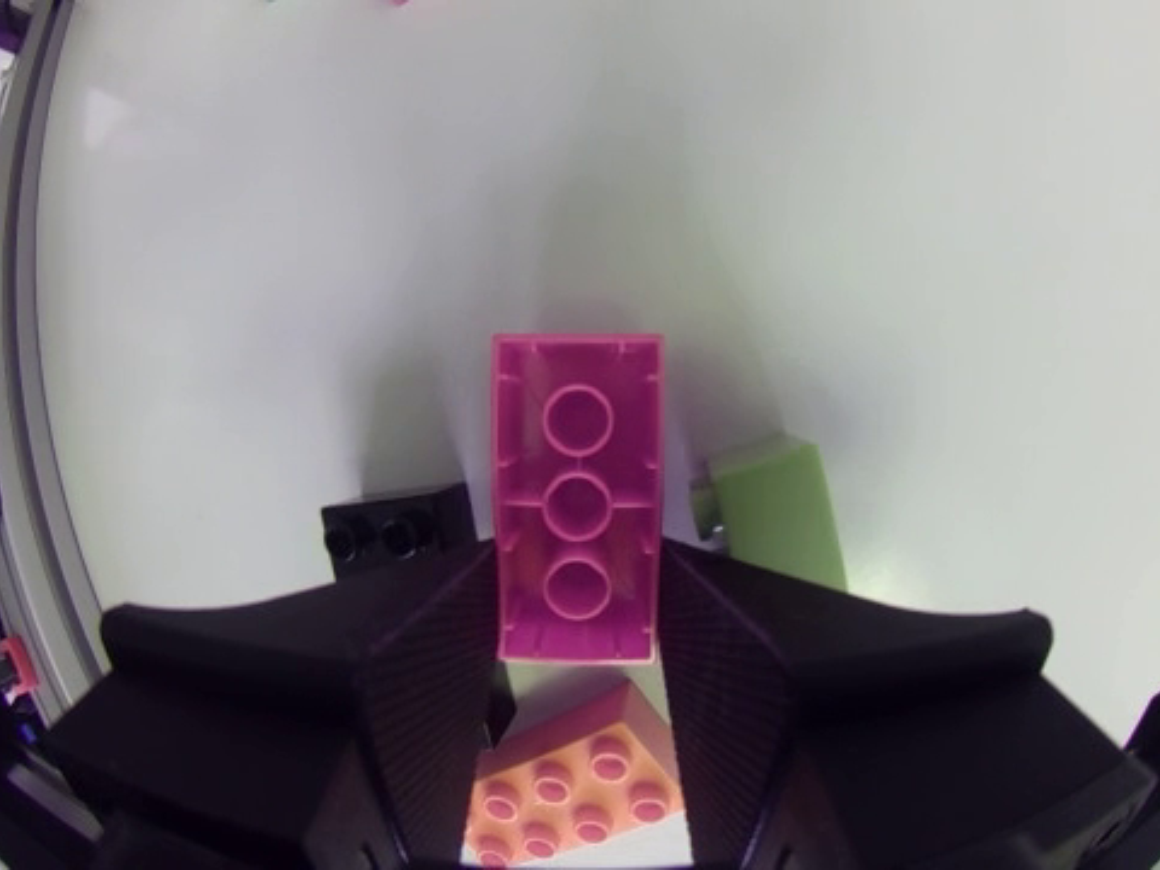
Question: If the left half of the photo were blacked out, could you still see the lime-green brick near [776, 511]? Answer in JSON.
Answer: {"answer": "yes"}

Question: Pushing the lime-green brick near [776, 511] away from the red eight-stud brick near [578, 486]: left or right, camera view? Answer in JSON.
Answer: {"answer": "right"}

